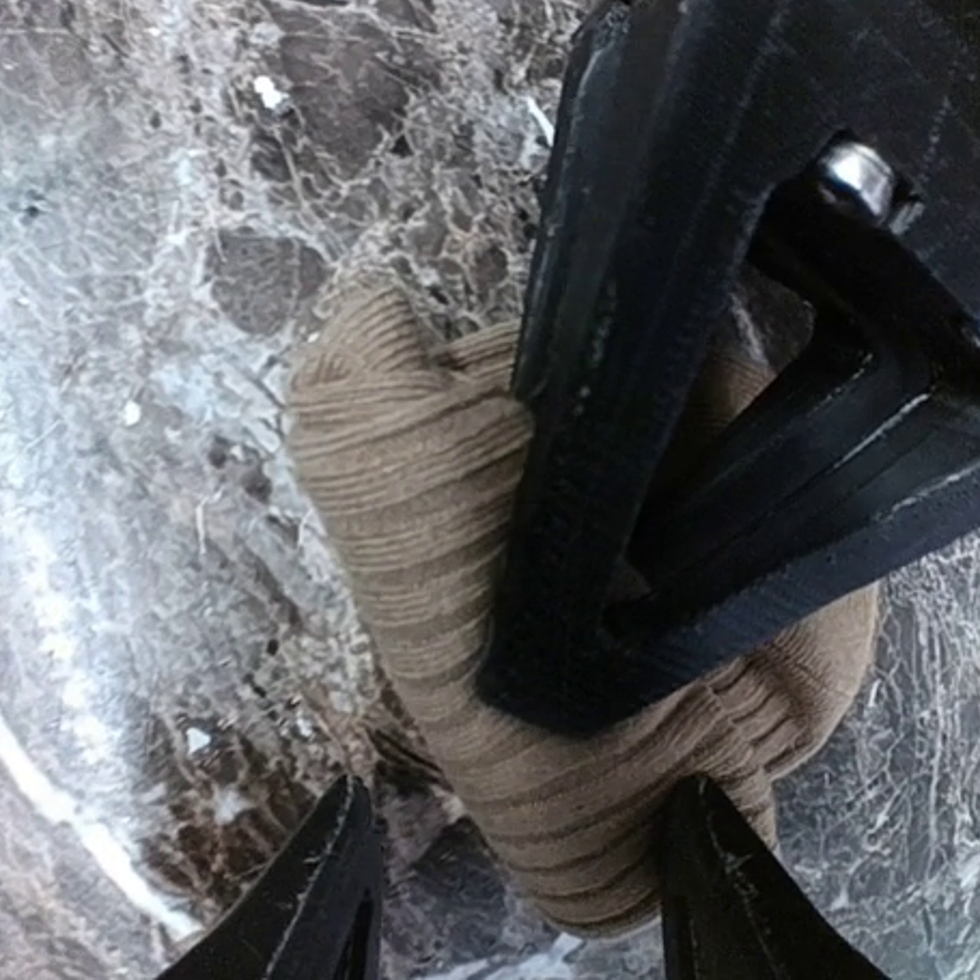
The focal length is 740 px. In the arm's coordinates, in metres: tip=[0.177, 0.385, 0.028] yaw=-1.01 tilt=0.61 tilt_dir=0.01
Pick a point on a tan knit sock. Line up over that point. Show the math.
Tan knit sock: pixel (406, 442)
Going straight down, the gripper lands at: (521, 837)
Error right in the image ≈ -0.016 m
Error up in the image ≈ 0.053 m
Image right, in the arm's axes = (cos(yaw), sin(yaw)) = (cos(-1.01), sin(-1.01)) = (0.532, -0.847)
Image up, in the arm's axes = (-sin(yaw), cos(yaw)) = (0.847, 0.532)
Move = error right × image right + error up × image up = -0.016 × (0.532, -0.847) + 0.053 × (0.847, 0.532) = (0.036, 0.042) m
New position = tip + move = (0.177, 0.385) + (0.036, 0.042) = (0.213, 0.427) m
Distance to move = √(0.036² + 0.042²) = 0.055 m
Lined up before the move (within 0.02 m)? 0.055 ≥ 0.02, so no
